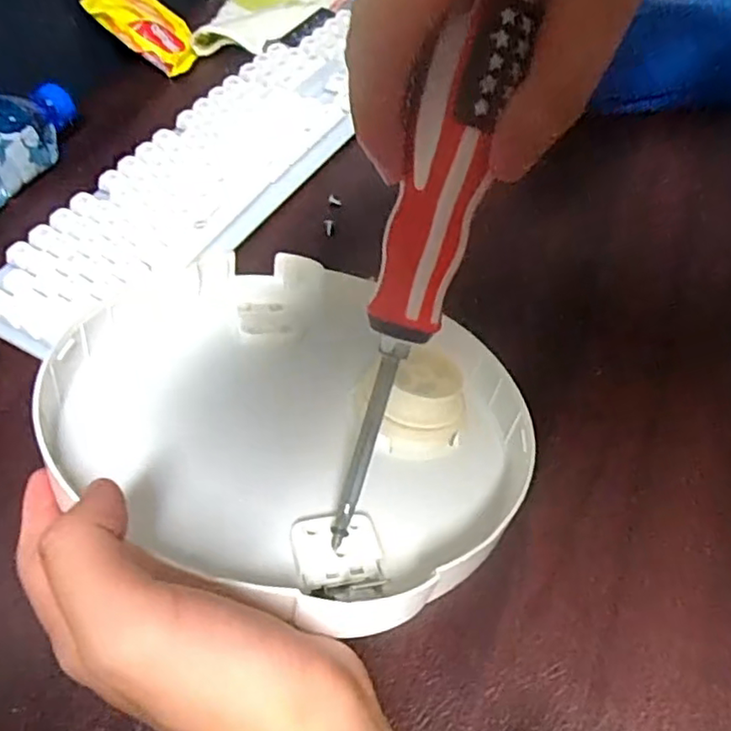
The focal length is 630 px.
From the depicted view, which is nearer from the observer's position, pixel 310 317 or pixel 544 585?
pixel 544 585

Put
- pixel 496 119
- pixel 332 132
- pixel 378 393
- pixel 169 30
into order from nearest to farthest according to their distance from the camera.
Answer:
pixel 496 119, pixel 378 393, pixel 332 132, pixel 169 30

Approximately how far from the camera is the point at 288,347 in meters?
0.324

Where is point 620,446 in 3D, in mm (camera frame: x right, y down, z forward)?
(119, 38, 293)

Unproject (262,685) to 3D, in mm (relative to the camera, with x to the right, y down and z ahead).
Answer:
(-26, 79, 152)

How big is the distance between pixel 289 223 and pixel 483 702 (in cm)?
31.8

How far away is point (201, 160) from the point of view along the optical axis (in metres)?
0.452

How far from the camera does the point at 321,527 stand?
0.234 m

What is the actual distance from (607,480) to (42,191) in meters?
0.496

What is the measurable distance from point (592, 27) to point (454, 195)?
0.181 ft

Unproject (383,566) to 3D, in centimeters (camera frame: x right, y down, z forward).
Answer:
(0.6, 7.4, 22.7)

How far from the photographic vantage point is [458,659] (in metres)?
0.247

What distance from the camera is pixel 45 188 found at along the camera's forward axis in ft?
1.741

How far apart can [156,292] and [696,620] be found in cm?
32.0

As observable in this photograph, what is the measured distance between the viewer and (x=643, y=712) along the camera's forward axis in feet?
0.752

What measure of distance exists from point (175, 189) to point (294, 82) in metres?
0.154

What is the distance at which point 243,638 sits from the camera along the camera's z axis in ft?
0.513

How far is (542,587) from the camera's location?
0.263 metres

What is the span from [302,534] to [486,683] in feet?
0.309

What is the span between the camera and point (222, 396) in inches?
11.52

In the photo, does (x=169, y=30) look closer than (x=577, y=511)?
No

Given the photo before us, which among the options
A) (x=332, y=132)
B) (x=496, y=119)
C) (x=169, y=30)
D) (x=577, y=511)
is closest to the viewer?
(x=496, y=119)

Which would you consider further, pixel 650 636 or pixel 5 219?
pixel 5 219
